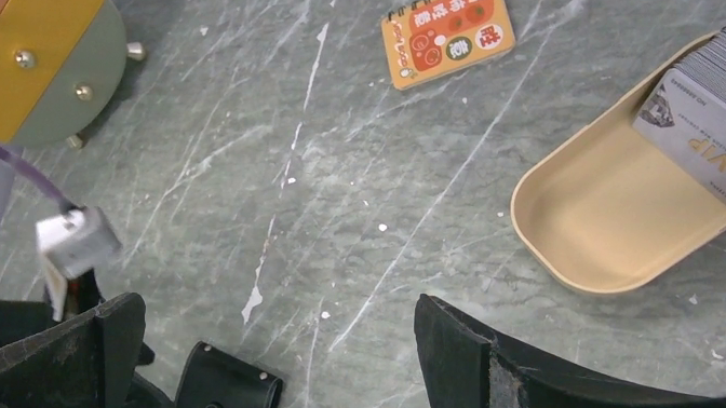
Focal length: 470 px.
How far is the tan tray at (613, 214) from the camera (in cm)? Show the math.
Actual size ≈ 10.6 cm
Edges: (600, 117), (702, 245)
Size in the image = √((702 - 600)² + (245 - 117)²) = 164 px
Depth = focal length × actual size / size in the image = 470 × 10.6 / 164 = 30.4 cm
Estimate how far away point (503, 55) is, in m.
0.40
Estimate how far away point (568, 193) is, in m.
0.35
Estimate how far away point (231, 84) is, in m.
0.55
